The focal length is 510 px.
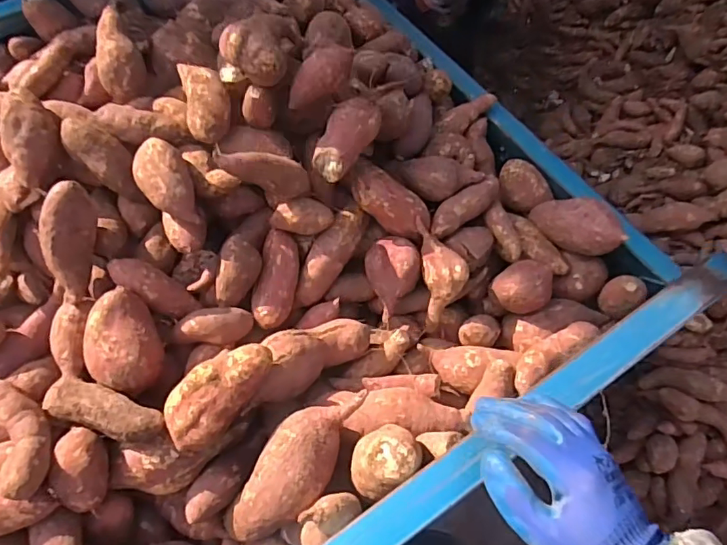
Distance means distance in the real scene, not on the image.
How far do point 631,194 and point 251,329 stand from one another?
1.152 m

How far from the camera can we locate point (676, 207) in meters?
1.217

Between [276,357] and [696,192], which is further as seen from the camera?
[696,192]

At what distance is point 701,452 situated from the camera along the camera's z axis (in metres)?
1.160

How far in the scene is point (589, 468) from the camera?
35.0 centimetres

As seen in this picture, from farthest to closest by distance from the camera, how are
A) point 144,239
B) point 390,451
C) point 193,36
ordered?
1. point 193,36
2. point 144,239
3. point 390,451

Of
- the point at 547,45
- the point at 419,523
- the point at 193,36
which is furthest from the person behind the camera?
the point at 547,45

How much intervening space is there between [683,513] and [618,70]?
1.305 m

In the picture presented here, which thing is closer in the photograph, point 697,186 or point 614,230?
point 614,230

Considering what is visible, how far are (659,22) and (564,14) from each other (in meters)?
0.407

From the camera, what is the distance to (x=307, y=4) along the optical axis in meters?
0.822

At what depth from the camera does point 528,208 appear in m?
0.804

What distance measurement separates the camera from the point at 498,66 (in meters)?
1.769

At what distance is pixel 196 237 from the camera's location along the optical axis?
2.137 ft

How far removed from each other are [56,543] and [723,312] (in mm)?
1299

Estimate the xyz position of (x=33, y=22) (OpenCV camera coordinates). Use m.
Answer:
(-0.493, -0.374, 0.756)

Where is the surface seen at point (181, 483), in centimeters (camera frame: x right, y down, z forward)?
(-20.9, 24.3, 58.3)

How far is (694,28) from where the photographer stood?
1490mm

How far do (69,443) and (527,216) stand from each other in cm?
69.2

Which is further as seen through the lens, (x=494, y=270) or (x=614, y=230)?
(x=494, y=270)

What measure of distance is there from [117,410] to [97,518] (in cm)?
13.6

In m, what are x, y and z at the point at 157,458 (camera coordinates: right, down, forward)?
(-0.230, 0.207, 0.563)

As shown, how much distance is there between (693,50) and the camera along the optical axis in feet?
4.843
